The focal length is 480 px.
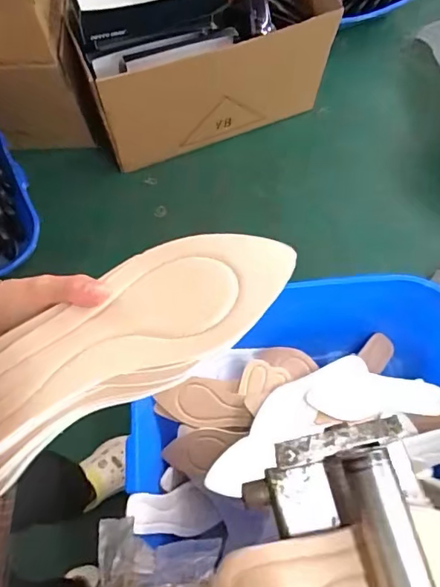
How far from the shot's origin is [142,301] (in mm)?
300

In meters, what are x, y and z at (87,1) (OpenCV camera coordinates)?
(-0.335, -0.746, 1.100)

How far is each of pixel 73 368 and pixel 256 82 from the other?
1.225m

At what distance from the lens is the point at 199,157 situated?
4.940ft

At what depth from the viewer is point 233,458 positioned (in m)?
0.768

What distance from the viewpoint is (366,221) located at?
1.513 m

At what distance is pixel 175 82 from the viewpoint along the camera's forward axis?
1.203 metres

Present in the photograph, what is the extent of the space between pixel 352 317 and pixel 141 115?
2.661 ft

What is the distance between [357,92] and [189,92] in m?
0.654

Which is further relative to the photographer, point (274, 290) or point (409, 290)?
point (409, 290)

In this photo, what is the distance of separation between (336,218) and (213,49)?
0.672m

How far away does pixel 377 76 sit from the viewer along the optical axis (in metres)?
1.614

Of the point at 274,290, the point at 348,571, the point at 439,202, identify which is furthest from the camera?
the point at 439,202

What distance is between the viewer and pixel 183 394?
2.771 feet

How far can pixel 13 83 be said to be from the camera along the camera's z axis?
46.81 inches

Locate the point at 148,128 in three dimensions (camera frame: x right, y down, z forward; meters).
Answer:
(-0.211, -0.499, 1.344)

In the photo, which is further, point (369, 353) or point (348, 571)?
point (369, 353)

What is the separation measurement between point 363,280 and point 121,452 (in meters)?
0.732

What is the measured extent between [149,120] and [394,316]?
85.5cm

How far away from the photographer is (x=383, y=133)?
1.521 meters

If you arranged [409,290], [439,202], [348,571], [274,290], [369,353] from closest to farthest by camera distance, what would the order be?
1. [274,290]
2. [348,571]
3. [409,290]
4. [369,353]
5. [439,202]

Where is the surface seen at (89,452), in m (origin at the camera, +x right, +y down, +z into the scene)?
(-0.321, 0.369, 1.254)
